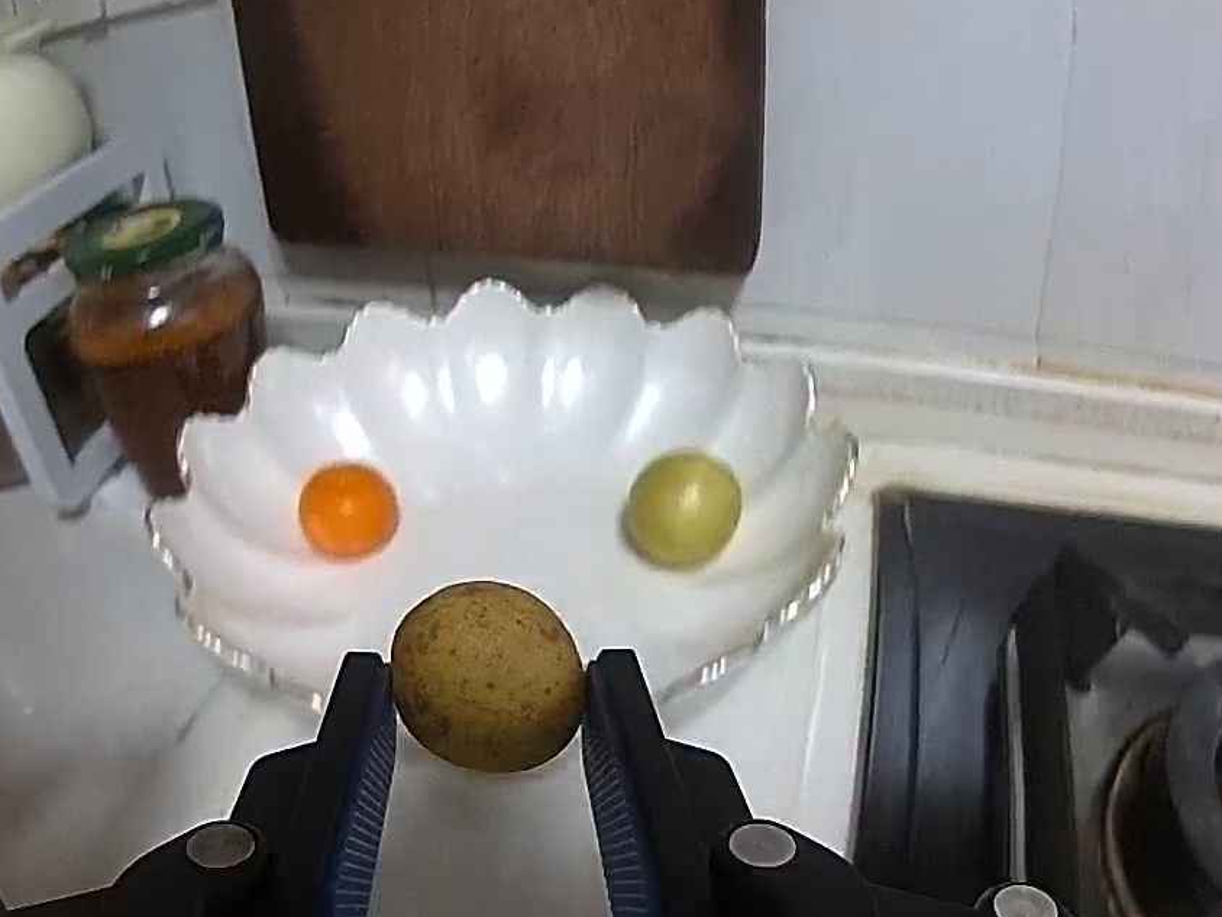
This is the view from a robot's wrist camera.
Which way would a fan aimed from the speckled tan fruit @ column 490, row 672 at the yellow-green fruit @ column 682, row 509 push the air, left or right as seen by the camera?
right
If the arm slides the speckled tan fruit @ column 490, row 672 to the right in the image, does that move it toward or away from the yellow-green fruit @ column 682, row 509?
toward
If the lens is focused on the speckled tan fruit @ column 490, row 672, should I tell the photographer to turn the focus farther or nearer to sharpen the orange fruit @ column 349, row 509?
farther
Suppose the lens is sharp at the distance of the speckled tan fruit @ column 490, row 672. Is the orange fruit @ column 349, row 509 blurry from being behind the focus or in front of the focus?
behind the focus
